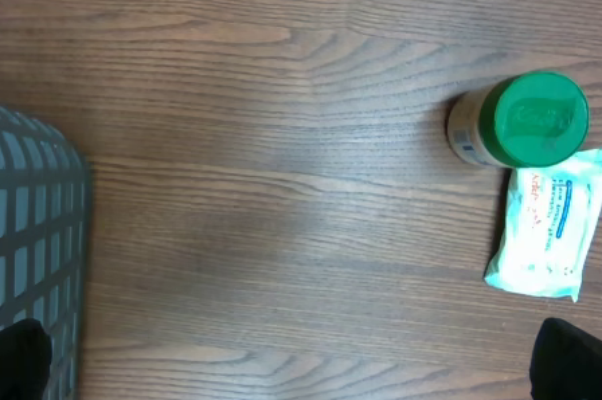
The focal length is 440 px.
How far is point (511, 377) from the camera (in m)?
0.393
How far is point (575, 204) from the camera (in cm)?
35.3
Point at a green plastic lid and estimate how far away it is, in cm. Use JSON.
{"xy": [535, 113], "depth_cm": 29.1}
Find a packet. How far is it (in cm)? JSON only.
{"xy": [555, 195], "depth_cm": 35.3}
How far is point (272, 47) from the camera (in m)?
0.372
